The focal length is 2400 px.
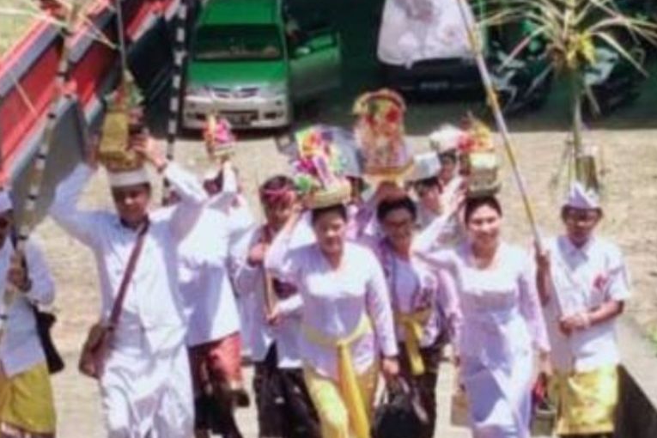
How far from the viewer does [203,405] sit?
38.8 feet

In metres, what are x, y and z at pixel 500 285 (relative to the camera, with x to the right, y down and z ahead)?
(0.73, 0.28, 10.16)

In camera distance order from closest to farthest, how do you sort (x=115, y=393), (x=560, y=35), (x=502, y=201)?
(x=115, y=393) < (x=560, y=35) < (x=502, y=201)

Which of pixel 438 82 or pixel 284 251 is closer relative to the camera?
pixel 284 251

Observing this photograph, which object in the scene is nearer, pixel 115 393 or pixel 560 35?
pixel 115 393

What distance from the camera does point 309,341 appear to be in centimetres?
1052

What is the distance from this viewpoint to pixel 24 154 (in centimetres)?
2256

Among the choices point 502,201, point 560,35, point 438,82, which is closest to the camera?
point 560,35

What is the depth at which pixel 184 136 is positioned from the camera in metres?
29.7

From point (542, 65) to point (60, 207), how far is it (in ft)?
65.0

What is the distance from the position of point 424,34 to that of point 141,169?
152cm

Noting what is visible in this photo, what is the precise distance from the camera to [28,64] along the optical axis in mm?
23386

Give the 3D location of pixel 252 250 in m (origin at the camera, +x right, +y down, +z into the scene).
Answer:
(-0.37, 0.15, 11.52)

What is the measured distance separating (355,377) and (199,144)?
729 inches

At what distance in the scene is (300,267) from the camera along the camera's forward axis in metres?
10.5

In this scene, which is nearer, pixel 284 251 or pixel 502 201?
pixel 284 251

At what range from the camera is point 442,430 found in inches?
524

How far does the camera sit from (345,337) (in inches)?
410

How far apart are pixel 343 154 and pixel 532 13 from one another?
2.24 m

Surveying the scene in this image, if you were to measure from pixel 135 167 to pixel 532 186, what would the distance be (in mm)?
15503

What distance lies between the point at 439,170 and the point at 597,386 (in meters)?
2.00

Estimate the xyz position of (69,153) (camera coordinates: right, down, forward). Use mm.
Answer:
(-2755, -700, 25605)

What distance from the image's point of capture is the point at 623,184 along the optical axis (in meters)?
25.4
